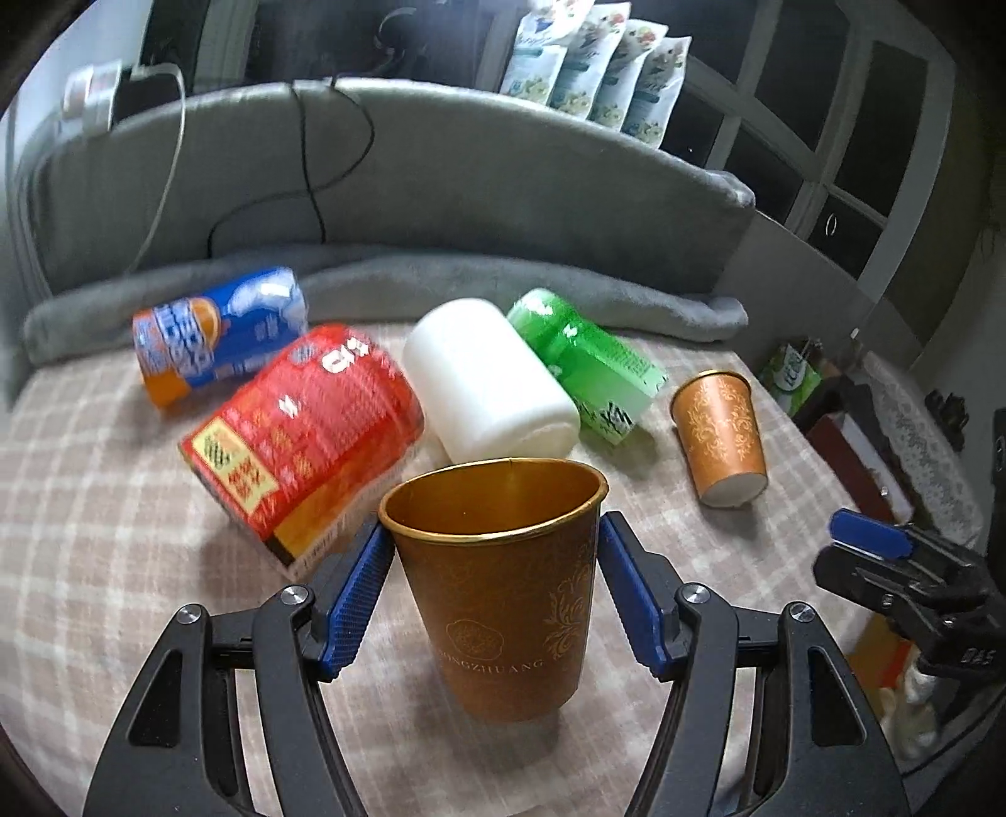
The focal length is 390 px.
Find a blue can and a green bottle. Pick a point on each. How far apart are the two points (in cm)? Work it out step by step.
Blue can: at (214, 334), depth ≈ 18.9 cm
Green bottle: at (585, 365), depth ≈ 24.7 cm
Offset in the image plane ≈ 23.2 cm
Depth offset = 24.7 - 18.9 = 5.8 cm
Distance = √(offset in the image plane² + depth offset²) = √(23.2² + 5.8²) = 23.9 cm
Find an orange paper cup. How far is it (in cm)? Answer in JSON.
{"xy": [510, 604], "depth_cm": 9.1}
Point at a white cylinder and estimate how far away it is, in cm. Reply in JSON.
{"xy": [488, 384], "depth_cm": 18.7}
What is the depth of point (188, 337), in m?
0.177
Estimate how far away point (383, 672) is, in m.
0.138
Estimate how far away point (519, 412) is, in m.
0.178
